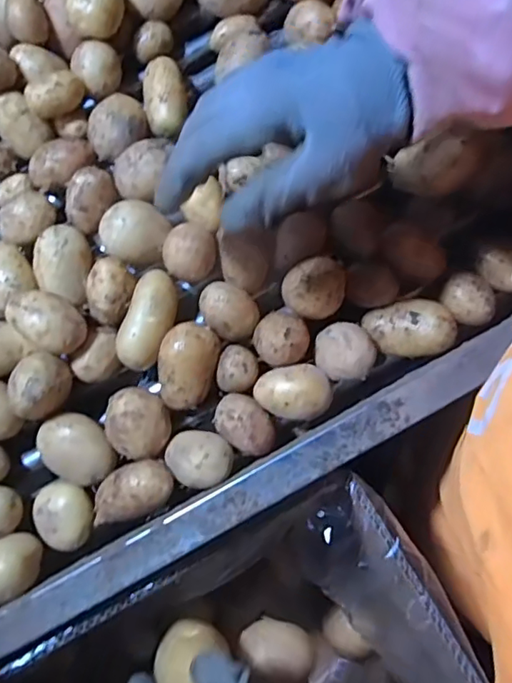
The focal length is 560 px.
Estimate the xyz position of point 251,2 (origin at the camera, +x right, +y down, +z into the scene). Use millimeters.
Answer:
(-4, -280, 454)

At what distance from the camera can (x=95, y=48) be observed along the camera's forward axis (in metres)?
0.437

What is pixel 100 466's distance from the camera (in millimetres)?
397

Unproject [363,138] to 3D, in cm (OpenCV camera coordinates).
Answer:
(5.5, -10.3, 28.0)

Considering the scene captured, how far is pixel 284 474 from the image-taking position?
369mm

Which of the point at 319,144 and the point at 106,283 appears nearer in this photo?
the point at 319,144

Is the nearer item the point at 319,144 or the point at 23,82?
the point at 319,144

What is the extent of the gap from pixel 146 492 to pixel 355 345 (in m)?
0.176

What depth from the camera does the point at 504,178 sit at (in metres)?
0.423

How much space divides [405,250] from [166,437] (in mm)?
220

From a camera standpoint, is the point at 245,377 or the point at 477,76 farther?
the point at 245,377

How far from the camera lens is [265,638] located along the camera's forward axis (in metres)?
0.363

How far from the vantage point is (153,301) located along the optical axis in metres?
0.405

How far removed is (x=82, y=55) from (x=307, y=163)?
0.262 meters

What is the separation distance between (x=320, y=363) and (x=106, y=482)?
0.173 metres

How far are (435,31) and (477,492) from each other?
22.5 cm

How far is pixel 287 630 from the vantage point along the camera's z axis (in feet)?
1.208

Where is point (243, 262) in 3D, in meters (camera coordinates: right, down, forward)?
(-0.010, -0.059, 0.415)

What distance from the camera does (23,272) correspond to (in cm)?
41.7

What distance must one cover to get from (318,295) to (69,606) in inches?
10.34

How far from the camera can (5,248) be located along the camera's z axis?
42.1 cm

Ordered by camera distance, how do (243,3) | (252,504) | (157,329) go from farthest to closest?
(243,3), (157,329), (252,504)

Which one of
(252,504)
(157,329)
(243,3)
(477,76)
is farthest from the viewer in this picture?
(243,3)
